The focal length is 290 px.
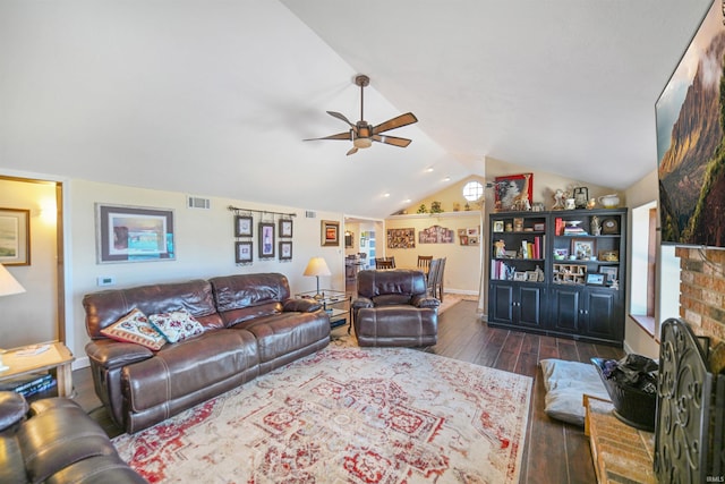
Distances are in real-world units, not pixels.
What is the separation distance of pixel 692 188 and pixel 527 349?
323cm

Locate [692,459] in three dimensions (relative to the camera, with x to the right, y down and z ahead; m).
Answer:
(1.08, 0.71, 0.96)

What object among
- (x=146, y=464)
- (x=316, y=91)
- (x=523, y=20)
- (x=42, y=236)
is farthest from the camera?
(x=42, y=236)

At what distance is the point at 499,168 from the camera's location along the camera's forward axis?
5016 millimetres

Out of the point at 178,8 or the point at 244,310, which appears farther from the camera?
the point at 244,310

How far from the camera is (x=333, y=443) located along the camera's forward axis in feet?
6.63

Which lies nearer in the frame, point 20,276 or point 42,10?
point 42,10

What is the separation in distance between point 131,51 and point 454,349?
171 inches

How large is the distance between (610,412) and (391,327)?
7.45 feet

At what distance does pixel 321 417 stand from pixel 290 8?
3041 millimetres

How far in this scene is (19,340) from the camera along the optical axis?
350 centimetres

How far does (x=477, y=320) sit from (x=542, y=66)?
167 inches

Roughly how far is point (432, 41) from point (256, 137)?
246 centimetres

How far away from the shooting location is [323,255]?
6.62 metres

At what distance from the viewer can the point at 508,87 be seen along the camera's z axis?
2.22m

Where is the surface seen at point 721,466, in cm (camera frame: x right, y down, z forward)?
(108, 68, 89)

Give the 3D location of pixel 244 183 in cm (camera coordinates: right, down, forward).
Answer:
(-180, -90, 447)

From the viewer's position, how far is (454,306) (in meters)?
6.24

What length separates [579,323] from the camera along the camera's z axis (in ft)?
13.5

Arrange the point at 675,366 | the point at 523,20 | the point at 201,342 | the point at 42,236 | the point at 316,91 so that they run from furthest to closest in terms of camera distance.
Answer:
the point at 42,236, the point at 316,91, the point at 201,342, the point at 523,20, the point at 675,366

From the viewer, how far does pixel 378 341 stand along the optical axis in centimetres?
379

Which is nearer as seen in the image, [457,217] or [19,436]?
[19,436]

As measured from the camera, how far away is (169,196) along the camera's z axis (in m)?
4.02
